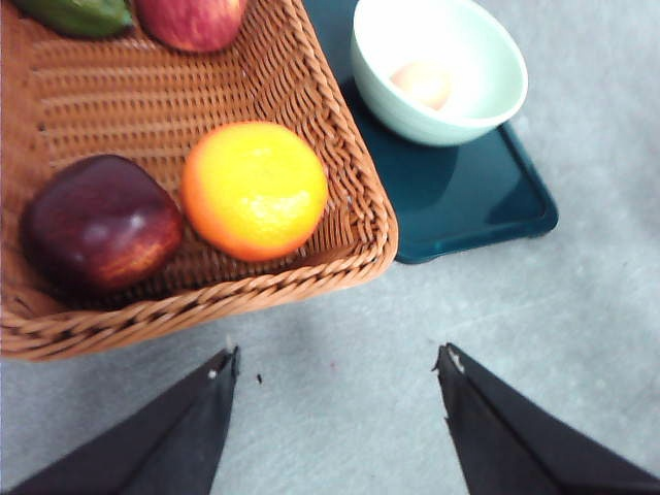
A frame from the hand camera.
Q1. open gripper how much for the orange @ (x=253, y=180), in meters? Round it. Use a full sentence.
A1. Side to side, the width of the orange @ (x=253, y=180) is about 0.07 m.

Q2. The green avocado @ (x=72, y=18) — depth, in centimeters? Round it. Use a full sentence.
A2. The green avocado @ (x=72, y=18) has a depth from the camera of 28 cm.

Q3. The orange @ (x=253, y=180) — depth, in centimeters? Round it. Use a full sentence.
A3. Relative to the camera, the orange @ (x=253, y=180) sits at a depth of 23 cm.

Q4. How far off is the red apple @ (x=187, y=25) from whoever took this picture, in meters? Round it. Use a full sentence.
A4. The red apple @ (x=187, y=25) is at a depth of 0.29 m.

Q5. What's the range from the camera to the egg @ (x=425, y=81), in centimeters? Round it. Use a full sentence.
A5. The camera is separated from the egg @ (x=425, y=81) by 38 cm.

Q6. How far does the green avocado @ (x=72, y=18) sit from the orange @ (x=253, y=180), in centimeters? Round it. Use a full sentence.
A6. In the real scene, the orange @ (x=253, y=180) and the green avocado @ (x=72, y=18) are separated by 16 cm, point to point.

